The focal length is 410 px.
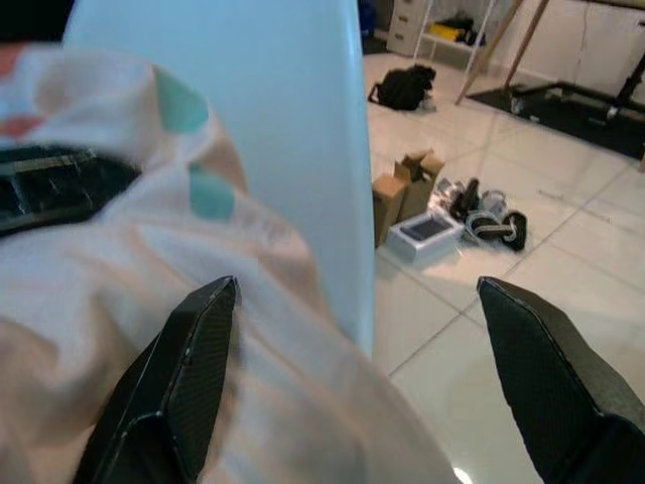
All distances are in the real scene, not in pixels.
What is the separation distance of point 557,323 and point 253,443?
8.2 cm

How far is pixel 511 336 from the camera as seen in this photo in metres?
0.094

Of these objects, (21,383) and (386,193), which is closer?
(21,383)

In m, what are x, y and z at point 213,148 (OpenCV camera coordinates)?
(-0.038, -0.030, 0.143)

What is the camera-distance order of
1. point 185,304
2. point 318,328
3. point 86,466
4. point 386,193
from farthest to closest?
point 386,193
point 318,328
point 185,304
point 86,466

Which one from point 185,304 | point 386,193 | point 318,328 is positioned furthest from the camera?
point 386,193

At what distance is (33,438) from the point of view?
79 mm

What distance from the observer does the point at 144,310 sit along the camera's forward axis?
3.78 inches

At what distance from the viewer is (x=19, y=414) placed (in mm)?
81

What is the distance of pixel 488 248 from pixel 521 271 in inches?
4.14

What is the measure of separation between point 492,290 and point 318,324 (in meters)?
0.049

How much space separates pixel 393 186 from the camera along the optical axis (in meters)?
1.025

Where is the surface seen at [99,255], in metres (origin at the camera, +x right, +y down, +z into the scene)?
(-0.064, 0.006, 0.117)

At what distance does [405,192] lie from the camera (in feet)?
3.432

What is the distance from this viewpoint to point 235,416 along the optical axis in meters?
0.114

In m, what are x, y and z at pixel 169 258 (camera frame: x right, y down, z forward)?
(-0.042, 0.006, 0.112)

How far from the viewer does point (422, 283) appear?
0.994m

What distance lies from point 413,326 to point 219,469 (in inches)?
33.26

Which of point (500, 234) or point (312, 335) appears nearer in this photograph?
point (312, 335)

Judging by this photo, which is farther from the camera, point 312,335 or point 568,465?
point 312,335

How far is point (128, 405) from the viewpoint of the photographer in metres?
0.068

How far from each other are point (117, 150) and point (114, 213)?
2.3 centimetres

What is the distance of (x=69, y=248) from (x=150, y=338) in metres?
0.044
